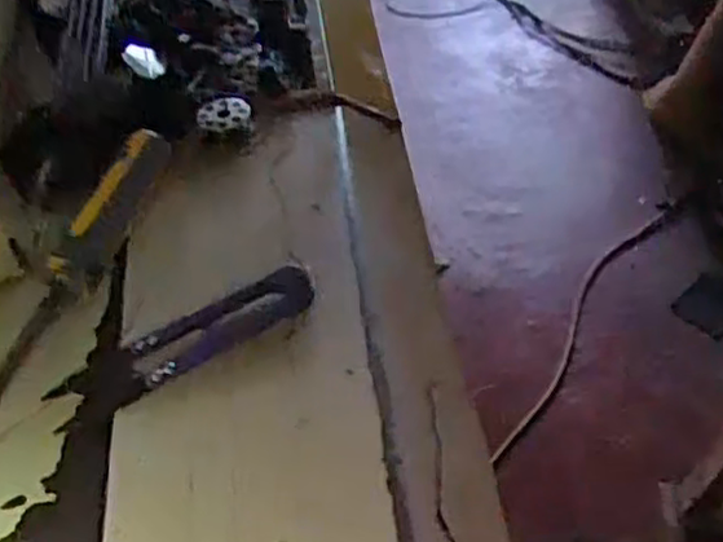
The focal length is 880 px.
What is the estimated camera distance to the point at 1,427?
0.32 metres

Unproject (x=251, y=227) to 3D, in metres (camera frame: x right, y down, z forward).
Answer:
(-0.046, -0.018, 0.375)

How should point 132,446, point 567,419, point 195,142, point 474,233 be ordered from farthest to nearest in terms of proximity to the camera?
point 474,233
point 567,419
point 195,142
point 132,446

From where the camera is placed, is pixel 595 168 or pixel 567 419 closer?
pixel 567 419

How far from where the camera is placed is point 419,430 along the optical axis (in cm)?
31.0

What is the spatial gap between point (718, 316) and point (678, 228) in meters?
0.20

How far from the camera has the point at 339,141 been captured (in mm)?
414

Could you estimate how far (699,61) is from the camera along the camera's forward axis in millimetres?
1557

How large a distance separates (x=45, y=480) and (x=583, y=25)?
1.81 m

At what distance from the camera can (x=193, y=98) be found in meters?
0.42

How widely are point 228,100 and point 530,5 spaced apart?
1.68m

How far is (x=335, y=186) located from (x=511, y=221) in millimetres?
1112

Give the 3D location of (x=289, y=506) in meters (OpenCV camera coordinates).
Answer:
(-0.023, 0.074, 0.280)

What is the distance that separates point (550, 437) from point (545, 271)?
301 millimetres

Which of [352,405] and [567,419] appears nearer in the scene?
[352,405]

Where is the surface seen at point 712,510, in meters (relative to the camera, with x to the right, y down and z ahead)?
(0.358, 0.244, 0.883)

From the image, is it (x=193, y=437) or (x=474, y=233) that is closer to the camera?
(x=193, y=437)

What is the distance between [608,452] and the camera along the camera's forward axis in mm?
1206

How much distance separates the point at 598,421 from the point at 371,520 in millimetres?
1020

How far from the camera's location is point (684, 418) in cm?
123.5

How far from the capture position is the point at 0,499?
0.30 m

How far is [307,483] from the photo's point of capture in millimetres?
286

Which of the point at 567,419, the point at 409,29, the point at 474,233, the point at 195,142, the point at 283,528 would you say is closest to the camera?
the point at 283,528
